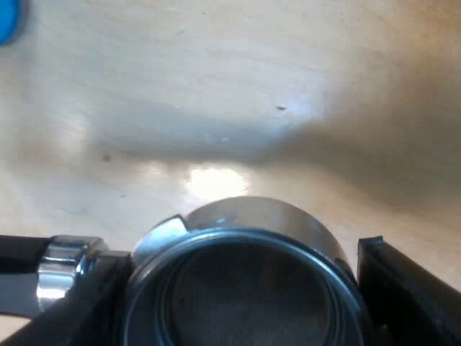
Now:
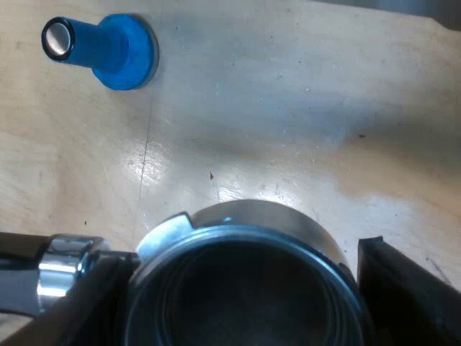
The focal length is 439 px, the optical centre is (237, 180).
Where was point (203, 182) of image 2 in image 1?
[95, 164]
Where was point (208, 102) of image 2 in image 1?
[95, 64]
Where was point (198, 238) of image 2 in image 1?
moved
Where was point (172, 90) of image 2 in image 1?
[49, 48]
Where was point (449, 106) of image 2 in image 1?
[381, 72]
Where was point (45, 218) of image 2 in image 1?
out of view
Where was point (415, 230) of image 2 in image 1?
[341, 220]
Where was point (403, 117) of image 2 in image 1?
[327, 86]
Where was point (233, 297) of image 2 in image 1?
moved
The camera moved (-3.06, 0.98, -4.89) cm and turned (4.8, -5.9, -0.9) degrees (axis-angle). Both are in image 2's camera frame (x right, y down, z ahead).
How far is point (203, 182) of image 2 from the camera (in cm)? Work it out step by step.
In image 1: (95, 164)
Lens distortion: small
Without the rotation = (95, 164) rotated by (-4.8, 5.9, 0.9) degrees = (143, 199)
Disparity in x = 143 - 203 = -60 px
Pixels from centre = 143 - 237 = -94 px
Depth = (focal length * move right - pixels from centre * move ahead) / disparity = (439 * (-3.06) - (-94) * (-4.89)) / (-60) = (-1343.34 - 459.66) / (-60) = -1803 / (-60) = 30.1 cm
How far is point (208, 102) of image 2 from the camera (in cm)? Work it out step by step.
In image 1: (95, 64)
Lens distortion: small
Without the rotation = (95, 64) rotated by (-4.8, 5.9, 0.9) degrees = (147, 103)
Disparity in x = 147 - 208 = -61 px
Pixels from centre = 147 - 237 = -90 px
Depth = (focal length * move right - pixels from centre * move ahead) / disparity = (439 * (-3.06) - (-90) * (-4.89)) / (-61) = (-1343.34 - 440.1) / (-61) = -1783.44 / (-61) = 29.2 cm
